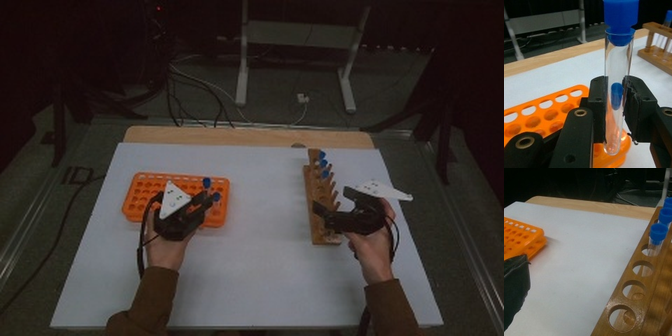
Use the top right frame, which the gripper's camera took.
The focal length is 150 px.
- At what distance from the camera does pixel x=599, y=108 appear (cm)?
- ~7.8 centimeters
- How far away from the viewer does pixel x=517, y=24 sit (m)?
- ~1.507 meters
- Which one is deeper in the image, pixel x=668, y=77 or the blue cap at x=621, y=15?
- Pixel x=668, y=77
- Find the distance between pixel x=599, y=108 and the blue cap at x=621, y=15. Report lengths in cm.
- ~4.5 centimeters
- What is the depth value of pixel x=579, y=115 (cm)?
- ~7.0 centimeters
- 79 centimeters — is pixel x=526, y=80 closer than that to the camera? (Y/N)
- Y
